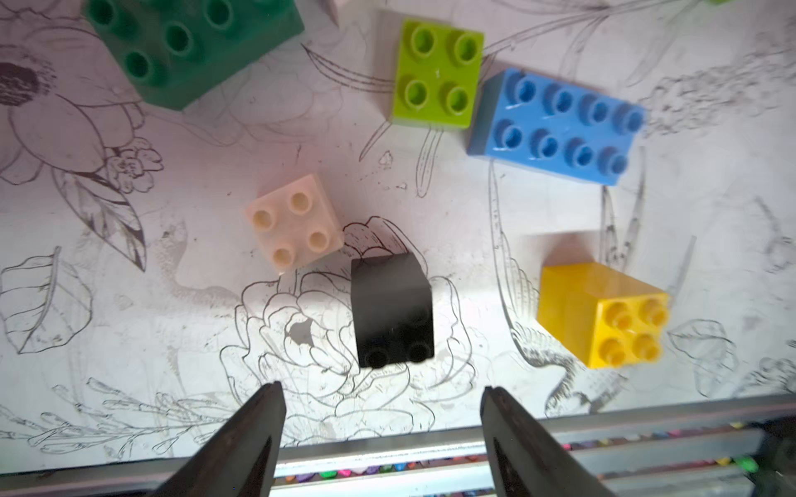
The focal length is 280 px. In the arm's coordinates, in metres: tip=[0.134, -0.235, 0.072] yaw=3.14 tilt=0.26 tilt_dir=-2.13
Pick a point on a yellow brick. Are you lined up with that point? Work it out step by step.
Yellow brick: pixel (603, 313)
Going straight down, the gripper lands at: (381, 370)
Gap right in the image ≈ 0.094 m
Gap up in the image ≈ 0.017 m
Image right, in the arm's axes = (cos(yaw), sin(yaw)) = (cos(3.14), sin(3.14)) = (-1.000, 0.002)
Image up, in the arm's axes = (-sin(yaw), cos(yaw)) = (-0.002, -1.000)
Move = gap right * image right + gap up * image up = 0.094 * (-1.000, 0.002) + 0.017 * (-0.002, -1.000) = (-0.094, -0.017) m
Target = tip + move = (0.134, -0.235) + (-0.094, -0.017) = (0.040, -0.252) m
Length of the move = sqrt((-0.094)^2 + (-0.017)^2) = 0.096 m
Lined up (within 0.02 m)? 0.096 >= 0.02, so no
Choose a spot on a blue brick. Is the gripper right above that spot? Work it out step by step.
Blue brick: pixel (548, 125)
Going straight down, the gripper lands at: (381, 370)
Gap right in the image ≈ 0.072 m
Gap up in the image ≈ 0.089 m
Image right, in the arm's axes = (cos(yaw), sin(yaw)) = (cos(3.14), sin(3.14)) = (-1.000, 0.002)
Image up, in the arm's axes = (-sin(yaw), cos(yaw)) = (-0.002, -1.000)
Move = gap right * image right + gap up * image up = 0.072 * (-1.000, 0.002) + 0.089 * (-0.002, -1.000) = (-0.072, -0.089) m
Target = tip + move = (0.134, -0.235) + (-0.072, -0.089) = (0.062, -0.324) m
Length of the move = sqrt((-0.072)^2 + (-0.089)^2) = 0.114 m
Lined up (within 0.02 m)? 0.114 >= 0.02, so no
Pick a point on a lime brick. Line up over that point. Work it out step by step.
Lime brick: pixel (440, 52)
Going straight down, the gripper lands at: (381, 370)
Gap right in the image ≈ 0.025 m
Gap up in the image ≈ 0.111 m
Image right, in the arm's axes = (cos(yaw), sin(yaw)) = (cos(3.14), sin(3.14)) = (-1.000, 0.002)
Image up, in the arm's axes = (-sin(yaw), cos(yaw)) = (-0.002, -1.000)
Move = gap right * image right + gap up * image up = 0.025 * (-1.000, 0.002) + 0.111 * (-0.002, -1.000) = (-0.025, -0.111) m
Target = tip + move = (0.134, -0.235) + (-0.025, -0.111) = (0.109, -0.346) m
Length of the move = sqrt((-0.025)^2 + (-0.111)^2) = 0.114 m
Lined up already (within 0.02 m)? 0.114 >= 0.02, so no
